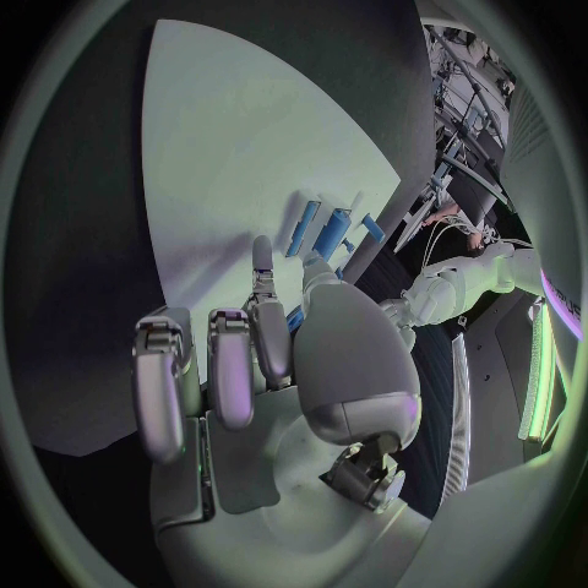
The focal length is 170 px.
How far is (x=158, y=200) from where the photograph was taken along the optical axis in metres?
0.065

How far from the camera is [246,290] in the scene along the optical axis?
0.182 m

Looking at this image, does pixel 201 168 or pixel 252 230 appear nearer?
pixel 201 168

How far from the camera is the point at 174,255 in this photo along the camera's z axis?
0.093m

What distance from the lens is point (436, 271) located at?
29.0 cm

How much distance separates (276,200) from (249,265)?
5.7 cm

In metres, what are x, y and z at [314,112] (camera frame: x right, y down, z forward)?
(0.017, -0.097, 0.085)

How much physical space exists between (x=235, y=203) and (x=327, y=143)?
0.083 m

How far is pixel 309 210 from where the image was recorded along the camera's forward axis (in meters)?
0.136

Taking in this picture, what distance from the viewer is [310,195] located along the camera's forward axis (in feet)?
0.439

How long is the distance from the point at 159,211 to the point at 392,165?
304 millimetres

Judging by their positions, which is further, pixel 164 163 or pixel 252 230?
pixel 252 230

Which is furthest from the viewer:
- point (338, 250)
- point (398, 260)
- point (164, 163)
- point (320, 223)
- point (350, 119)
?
point (398, 260)

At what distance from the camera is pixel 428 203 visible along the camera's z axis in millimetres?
1113

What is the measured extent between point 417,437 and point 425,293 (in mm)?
1346

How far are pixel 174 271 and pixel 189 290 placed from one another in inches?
0.96

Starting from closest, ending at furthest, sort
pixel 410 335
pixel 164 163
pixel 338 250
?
pixel 164 163
pixel 338 250
pixel 410 335

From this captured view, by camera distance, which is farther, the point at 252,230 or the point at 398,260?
the point at 398,260

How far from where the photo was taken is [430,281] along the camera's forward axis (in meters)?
0.292

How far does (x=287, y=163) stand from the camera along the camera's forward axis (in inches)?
4.08

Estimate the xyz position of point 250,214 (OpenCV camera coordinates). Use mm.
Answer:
(-29, -46, 116)

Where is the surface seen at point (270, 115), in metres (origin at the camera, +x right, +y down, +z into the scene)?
(-0.011, -0.080, 0.072)

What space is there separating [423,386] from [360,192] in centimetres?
177.7
